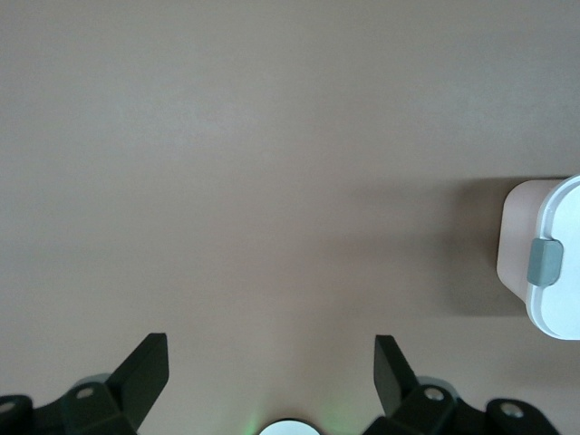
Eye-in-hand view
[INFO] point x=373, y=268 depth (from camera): 24.7 inches.
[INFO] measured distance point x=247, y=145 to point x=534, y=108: 18.6 inches.
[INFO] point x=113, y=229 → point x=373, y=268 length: 18.4 inches.
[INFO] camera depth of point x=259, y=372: 26.5 inches.
